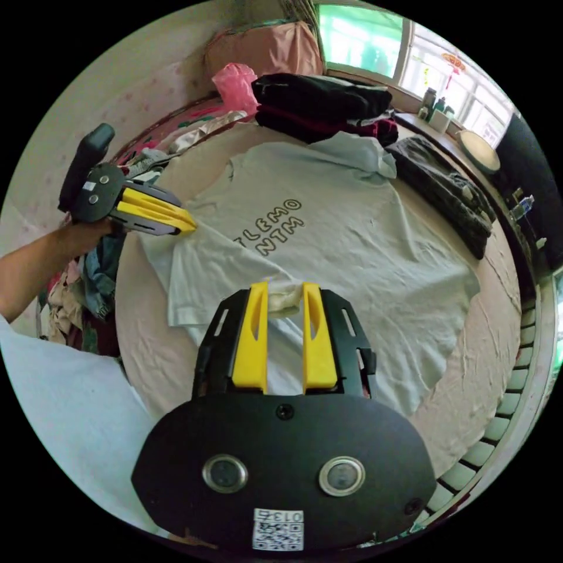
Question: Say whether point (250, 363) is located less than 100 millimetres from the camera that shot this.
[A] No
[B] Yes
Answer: B

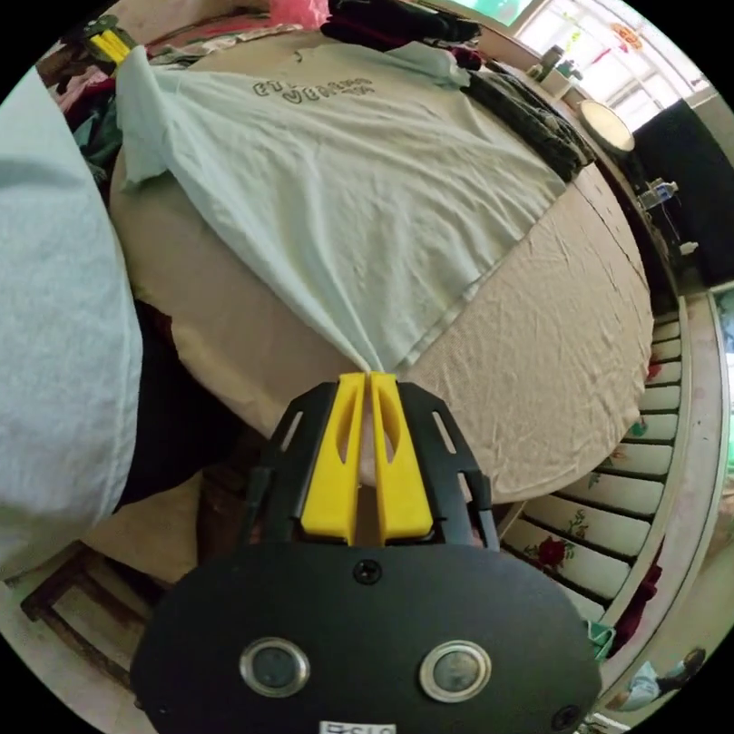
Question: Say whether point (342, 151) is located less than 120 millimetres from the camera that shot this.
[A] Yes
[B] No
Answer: B

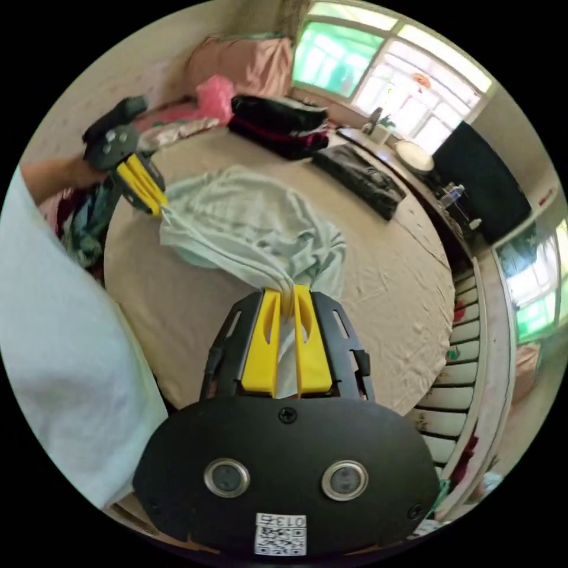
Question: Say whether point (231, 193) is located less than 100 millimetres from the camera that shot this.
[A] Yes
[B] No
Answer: B

